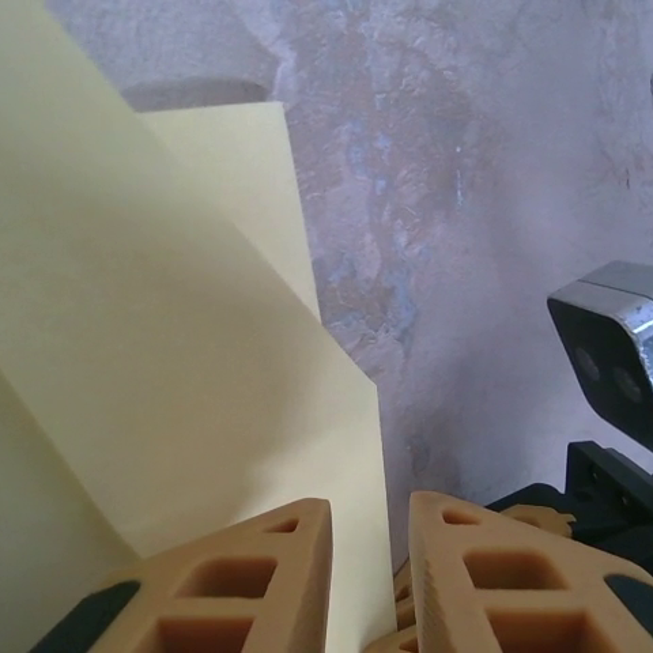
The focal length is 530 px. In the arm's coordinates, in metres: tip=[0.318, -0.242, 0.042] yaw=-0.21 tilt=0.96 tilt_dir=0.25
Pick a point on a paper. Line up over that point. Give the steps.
Paper: at (136, 340)
Spot straight below the gripper: (277, 484)
Offset right in the image ≈ -0.029 m
Offset up in the image ≈ 0.032 m
Image right, in the arm's axes = (cos(yaw), sin(yaw)) = (cos(-0.21), sin(-0.21)) = (0.978, -0.208)
Image up, in the arm's axes = (-sin(yaw), cos(yaw)) = (0.208, 0.978)
Move = offset right × image right + offset up × image up = -0.029 × (0.978, -0.208) + 0.032 × (0.208, 0.978) = (-0.022, 0.037) m
New position = tip + move = (0.318, -0.242) + (-0.022, 0.037) = (0.296, -0.205) m
Length of the move = √((-0.022)² + 0.037²) = 0.043 m
Already lined up (within 0.02 m)? 0.043 ≥ 0.02, so no
